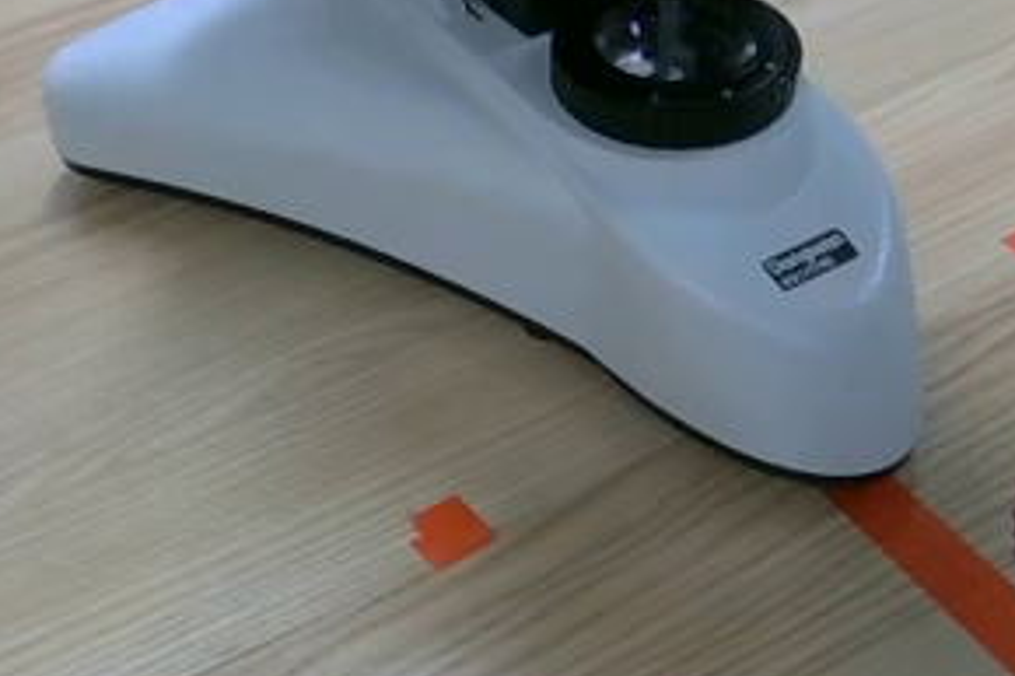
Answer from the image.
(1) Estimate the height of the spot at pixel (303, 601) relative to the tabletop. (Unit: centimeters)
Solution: 0.0 centimeters
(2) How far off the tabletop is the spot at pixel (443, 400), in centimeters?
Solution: 0.0 centimeters
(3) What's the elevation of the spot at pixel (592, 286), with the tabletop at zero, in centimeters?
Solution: 4.0 centimeters
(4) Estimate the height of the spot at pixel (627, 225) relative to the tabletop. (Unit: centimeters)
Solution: 6.2 centimeters
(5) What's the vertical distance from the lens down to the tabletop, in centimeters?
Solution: 28.1 centimeters
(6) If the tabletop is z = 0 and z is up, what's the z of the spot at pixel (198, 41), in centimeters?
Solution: 5.8 centimeters
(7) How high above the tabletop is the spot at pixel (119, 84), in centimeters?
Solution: 4.6 centimeters
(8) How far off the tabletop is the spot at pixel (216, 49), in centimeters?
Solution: 5.7 centimeters
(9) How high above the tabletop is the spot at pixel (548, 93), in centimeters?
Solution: 7.4 centimeters
